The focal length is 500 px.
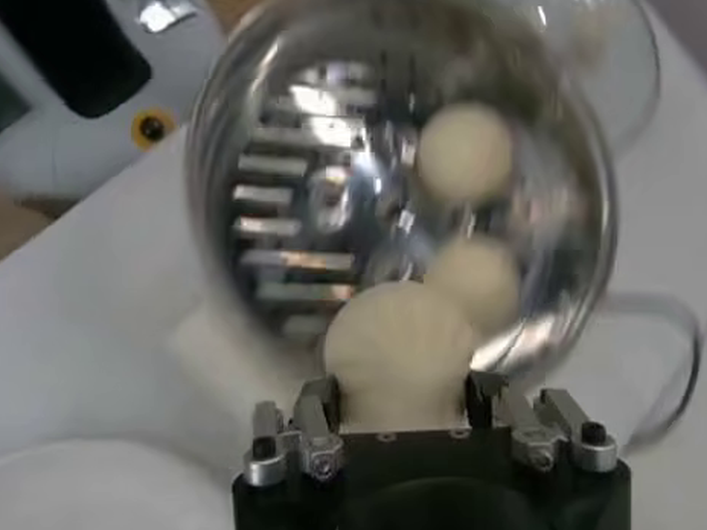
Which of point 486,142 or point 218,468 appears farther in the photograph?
point 218,468

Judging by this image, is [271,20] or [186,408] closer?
[271,20]

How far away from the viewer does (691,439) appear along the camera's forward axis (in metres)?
0.504

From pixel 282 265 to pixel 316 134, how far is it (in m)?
0.103

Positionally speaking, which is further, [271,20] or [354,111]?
[354,111]

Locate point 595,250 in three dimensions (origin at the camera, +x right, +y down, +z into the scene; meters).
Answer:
(0.175, -0.010, 0.355)

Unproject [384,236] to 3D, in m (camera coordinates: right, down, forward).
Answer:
(0.024, -0.022, 0.386)

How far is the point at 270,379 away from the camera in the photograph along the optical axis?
310mm

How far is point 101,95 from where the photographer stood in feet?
3.270

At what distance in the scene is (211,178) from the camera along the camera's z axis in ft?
1.143

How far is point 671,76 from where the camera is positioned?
65.8 centimetres

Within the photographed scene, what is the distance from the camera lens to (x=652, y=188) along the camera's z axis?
2.064 feet

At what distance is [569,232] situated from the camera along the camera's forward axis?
0.387m

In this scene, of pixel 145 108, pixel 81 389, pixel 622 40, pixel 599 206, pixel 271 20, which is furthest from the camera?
pixel 145 108

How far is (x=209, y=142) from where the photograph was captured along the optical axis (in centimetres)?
32.7

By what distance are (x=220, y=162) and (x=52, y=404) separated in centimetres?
27.2

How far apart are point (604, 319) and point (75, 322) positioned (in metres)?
0.568

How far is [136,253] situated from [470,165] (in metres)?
0.317

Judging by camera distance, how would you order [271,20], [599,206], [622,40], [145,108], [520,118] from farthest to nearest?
1. [145,108]
2. [622,40]
3. [520,118]
4. [599,206]
5. [271,20]

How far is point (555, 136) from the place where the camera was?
0.395 metres

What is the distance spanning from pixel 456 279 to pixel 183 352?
18.5 cm

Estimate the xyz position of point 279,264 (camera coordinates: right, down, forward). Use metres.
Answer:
(-0.053, 0.000, 0.364)

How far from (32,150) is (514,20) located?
928mm
